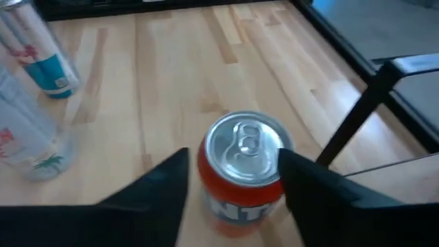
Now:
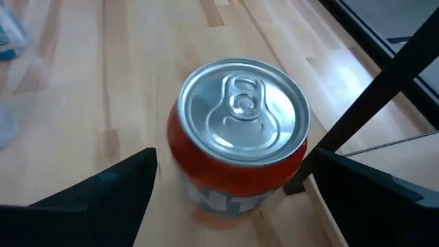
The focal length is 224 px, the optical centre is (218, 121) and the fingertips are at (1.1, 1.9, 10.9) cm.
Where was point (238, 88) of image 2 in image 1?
[245, 133]
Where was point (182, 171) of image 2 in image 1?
[206, 190]
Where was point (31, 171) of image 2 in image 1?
[87, 187]
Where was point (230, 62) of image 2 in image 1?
[240, 113]
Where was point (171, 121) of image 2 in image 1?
[200, 156]
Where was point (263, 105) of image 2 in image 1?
[261, 145]
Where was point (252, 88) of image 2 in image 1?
[255, 132]
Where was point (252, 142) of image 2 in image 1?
[254, 170]
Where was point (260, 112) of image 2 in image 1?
[259, 150]
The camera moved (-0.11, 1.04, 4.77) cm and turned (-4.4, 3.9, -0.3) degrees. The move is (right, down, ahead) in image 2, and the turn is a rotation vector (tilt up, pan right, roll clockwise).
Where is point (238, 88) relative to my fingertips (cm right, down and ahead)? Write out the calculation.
Same point in image 1: (245, 133)
Lens distortion: small
Without the rotation = (245, 133) rotated by (4.4, -3.9, 0.3) degrees = (230, 116)
Disparity in y = 116 - 88 = 28 px
Pixels from centre = 116 - 121 = -5 px
Depth = (focal length · move down - pixels from centre · move ahead) / disparity = (224 · 1.04 - (-5) · 4.77) / 28 = (232.96 - (-23.85)) / 28 = 256.81 / 28 = 9.2 cm
Right of the camera = (x - centre x) · depth / focal length = (238 - 218) · 9.2 / 224 = 0.8 cm
Down from the camera = (y - centre y) · depth / focal length = (88 - 121) · 9.2 / 224 = -1.4 cm
From the fingertips = (right, down, depth) - fingertips = (0.8, -1.4, 9.2) - (1.1, 1.9, 10.9) = (-0.3, -3.3, -1.7) cm
Would the fingertips close on that exact spot? no
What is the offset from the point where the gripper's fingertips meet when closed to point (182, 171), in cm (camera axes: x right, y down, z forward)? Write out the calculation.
Same point in image 1: (206, 190)
Lens distortion: small
Without the rotation = (206, 190) rotated by (4.4, -3.9, 0.3) degrees = (191, 172)
Disparity in x = 191 - 182 = 9 px, too small to triangulate
Depth ≈ 9.3 cm
Right of the camera = (x - centre x) · depth / focal length = (182 - 218) · 9.3 / 224 = -1.5 cm
Down from the camera = (y - centre y) · depth / focal length = (171 - 121) · 9.3 / 224 = 2.1 cm
From the fingertips = (right, down, depth) - fingertips = (-1.5, 2.1, 9.3) - (1.1, 1.9, 10.9) = (-2.6, 0.2, -1.6) cm
Would the fingertips close on that exact spot? maybe
